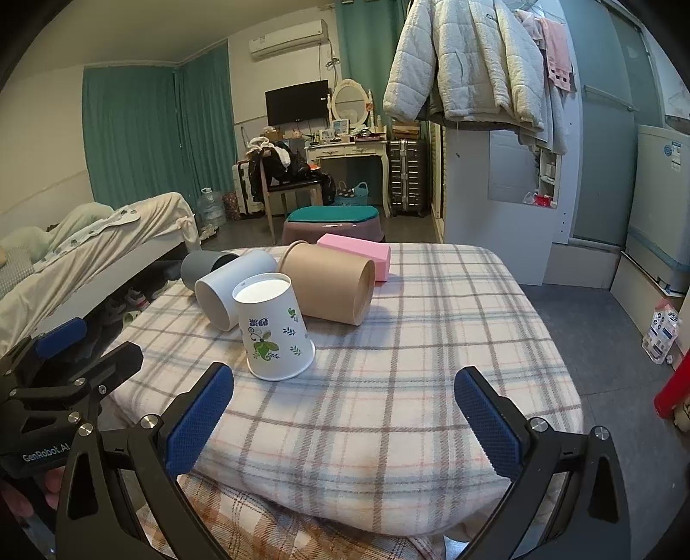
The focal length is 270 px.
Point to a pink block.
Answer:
[375, 257]

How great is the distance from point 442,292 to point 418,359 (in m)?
0.13

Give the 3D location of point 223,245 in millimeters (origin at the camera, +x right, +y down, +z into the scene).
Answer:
(-1080, -387, 2161)

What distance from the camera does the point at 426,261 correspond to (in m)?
0.41

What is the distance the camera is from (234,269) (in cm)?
30.0

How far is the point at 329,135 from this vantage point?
7.630ft

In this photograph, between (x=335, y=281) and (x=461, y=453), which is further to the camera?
(x=335, y=281)

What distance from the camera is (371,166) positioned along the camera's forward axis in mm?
2352

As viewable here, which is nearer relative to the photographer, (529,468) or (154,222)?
(529,468)

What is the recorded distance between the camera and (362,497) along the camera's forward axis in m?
0.14

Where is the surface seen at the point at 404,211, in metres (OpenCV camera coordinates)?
(0.543, -0.720, 2.338)

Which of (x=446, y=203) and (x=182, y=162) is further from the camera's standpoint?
(x=182, y=162)

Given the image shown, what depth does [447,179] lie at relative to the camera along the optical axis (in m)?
1.07

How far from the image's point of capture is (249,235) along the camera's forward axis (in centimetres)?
230.3

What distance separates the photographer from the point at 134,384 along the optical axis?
8.78 inches

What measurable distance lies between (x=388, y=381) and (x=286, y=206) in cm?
231.7

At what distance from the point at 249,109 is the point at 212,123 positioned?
0.64m

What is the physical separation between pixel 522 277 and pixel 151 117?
4.13 m
